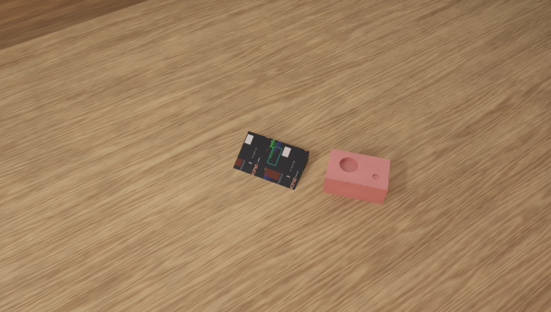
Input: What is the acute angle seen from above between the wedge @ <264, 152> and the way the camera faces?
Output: Around 65°
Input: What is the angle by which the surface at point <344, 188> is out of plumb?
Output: Around 0°
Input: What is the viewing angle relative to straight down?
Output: Around 36°
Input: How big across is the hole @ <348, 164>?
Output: Around 2 cm
